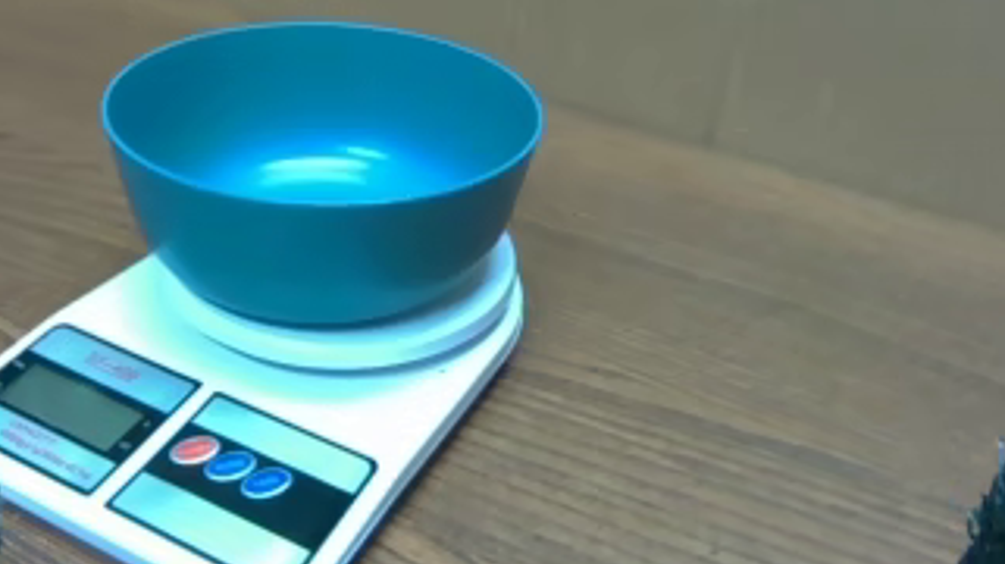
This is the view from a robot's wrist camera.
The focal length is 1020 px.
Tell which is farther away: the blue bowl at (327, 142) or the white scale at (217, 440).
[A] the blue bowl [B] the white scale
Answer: A
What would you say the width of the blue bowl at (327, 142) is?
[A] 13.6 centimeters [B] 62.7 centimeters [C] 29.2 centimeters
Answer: A
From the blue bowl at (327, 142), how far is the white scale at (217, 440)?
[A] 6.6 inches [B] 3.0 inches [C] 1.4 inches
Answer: A
